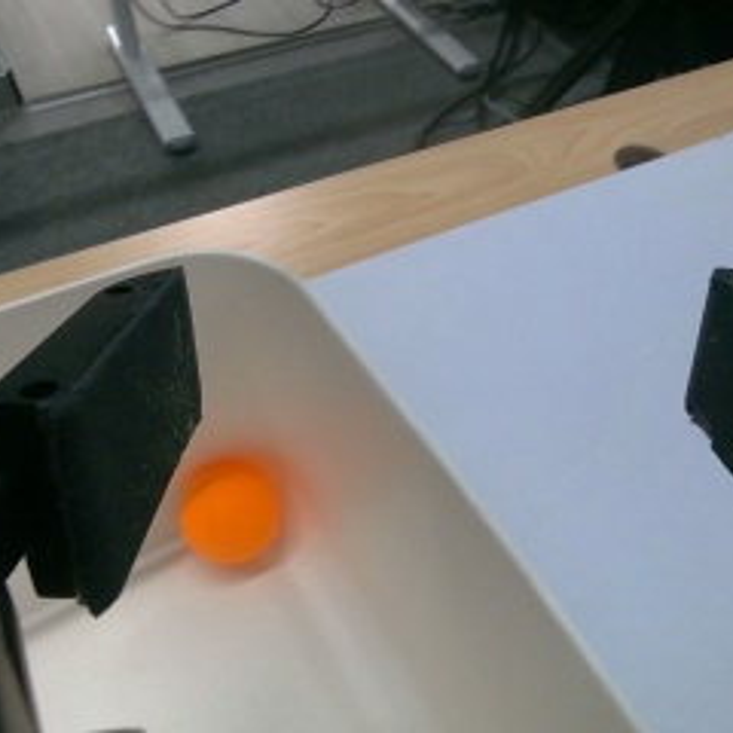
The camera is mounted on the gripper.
Edge to edge, how wide is the ball (centimeters)?
Answer:
3.8 centimetres
Tell me the distance from the viewpoint to the bin. Measure in centimeters.
Answer:
17.9 centimetres
